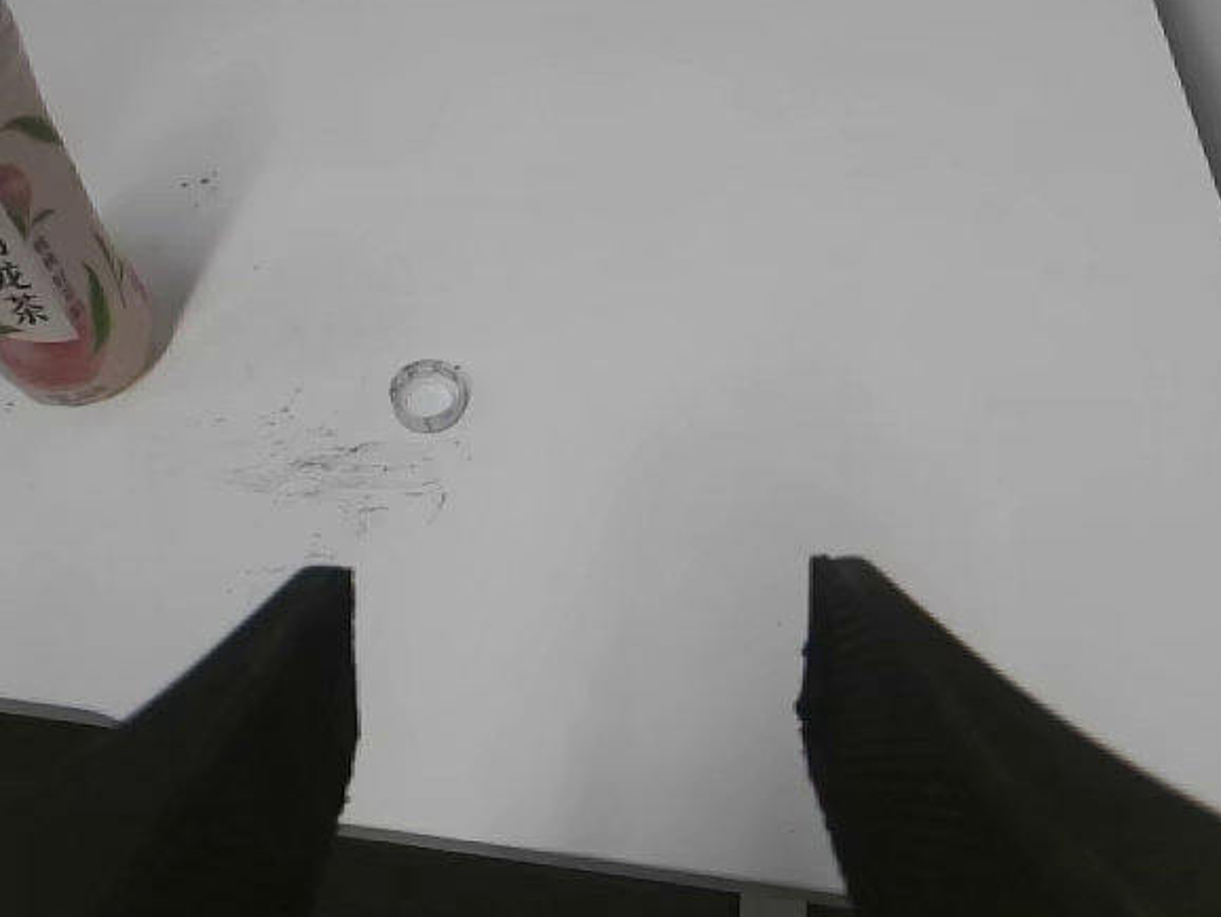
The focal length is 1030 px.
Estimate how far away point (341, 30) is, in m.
0.583
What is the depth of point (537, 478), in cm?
41.2
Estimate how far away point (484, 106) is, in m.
0.546
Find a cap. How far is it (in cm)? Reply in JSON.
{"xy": [431, 391], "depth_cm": 43.7}
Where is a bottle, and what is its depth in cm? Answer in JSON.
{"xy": [24, 231], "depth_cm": 36.3}
